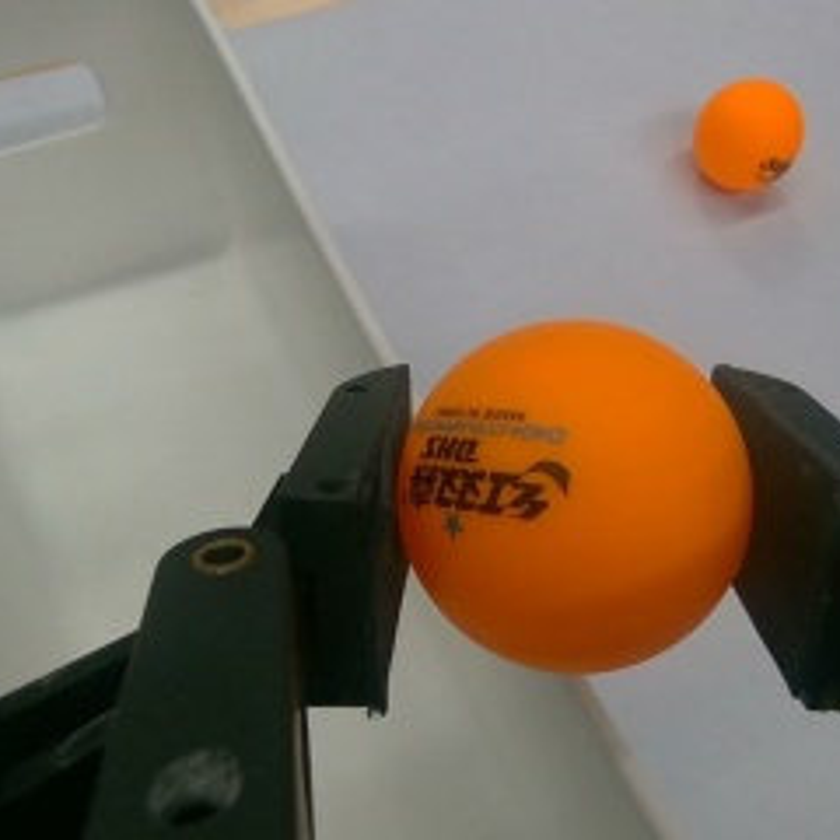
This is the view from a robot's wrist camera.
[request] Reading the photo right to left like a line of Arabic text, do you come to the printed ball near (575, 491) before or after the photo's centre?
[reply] before
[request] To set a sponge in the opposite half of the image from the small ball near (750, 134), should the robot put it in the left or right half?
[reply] left
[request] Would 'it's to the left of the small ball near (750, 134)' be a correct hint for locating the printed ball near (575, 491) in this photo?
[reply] yes
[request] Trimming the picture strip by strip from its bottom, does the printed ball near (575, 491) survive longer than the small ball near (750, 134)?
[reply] no
